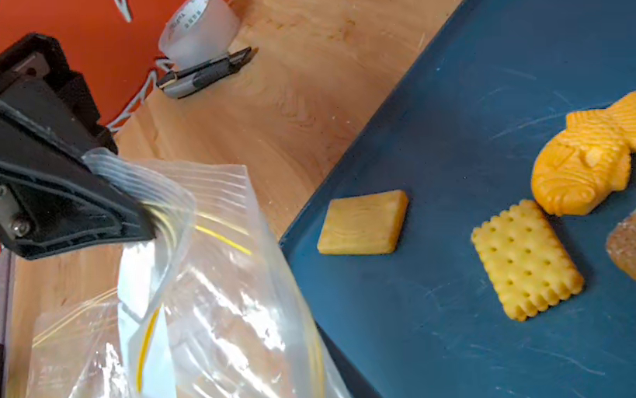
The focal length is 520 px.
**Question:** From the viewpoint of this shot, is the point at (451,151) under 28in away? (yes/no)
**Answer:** yes

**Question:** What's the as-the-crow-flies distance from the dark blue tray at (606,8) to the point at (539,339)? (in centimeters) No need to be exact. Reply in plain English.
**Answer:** The segment joining the dark blue tray at (606,8) and the point at (539,339) has a length of 18cm.

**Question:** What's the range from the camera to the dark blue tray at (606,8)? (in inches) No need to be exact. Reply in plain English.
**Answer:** The dark blue tray at (606,8) sits 12in from the camera.

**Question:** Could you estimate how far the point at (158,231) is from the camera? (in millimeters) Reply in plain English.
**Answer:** From the lens, the point at (158,231) is about 191mm away.

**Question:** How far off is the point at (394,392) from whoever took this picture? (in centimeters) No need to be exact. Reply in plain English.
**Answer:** From the lens, the point at (394,392) is about 25cm away.

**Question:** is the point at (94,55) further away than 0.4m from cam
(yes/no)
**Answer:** yes

